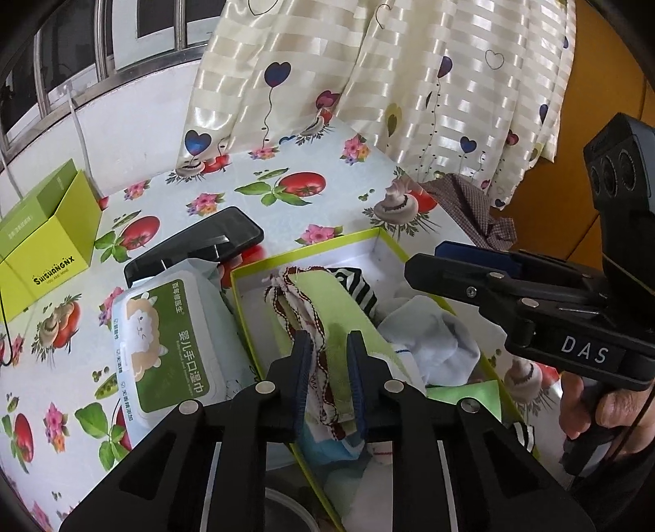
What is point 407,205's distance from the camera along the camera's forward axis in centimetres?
29.9

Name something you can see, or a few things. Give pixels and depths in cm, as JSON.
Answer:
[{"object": "counter", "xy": [328, 197], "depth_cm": 33.3}, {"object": "open box", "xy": [312, 250], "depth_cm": 23.0}, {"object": "curtain", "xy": [369, 82], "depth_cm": 36.7}, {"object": "green cloth", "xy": [328, 311], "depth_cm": 14.1}]

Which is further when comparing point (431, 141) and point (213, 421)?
point (431, 141)

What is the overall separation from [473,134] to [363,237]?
1.792 feet

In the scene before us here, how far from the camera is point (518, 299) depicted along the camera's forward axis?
7.6 centimetres

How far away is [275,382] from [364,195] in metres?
0.292

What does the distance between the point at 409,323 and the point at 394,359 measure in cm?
4.3

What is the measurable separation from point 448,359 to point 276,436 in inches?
5.30

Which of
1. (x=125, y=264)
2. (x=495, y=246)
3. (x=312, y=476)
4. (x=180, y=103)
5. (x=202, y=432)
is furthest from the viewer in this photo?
(x=495, y=246)

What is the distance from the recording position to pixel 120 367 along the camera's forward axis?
0.365 ft

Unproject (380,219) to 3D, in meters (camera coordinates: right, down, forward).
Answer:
(0.068, -0.068, 0.303)

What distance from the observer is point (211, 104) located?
0.296 meters

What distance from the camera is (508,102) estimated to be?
386 millimetres

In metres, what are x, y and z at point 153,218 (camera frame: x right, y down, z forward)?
(-0.246, -0.081, 0.293)

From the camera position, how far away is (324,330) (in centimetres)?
13.3

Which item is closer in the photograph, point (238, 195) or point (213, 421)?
point (213, 421)

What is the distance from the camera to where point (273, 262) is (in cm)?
21.7

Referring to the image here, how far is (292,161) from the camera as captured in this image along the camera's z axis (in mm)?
397
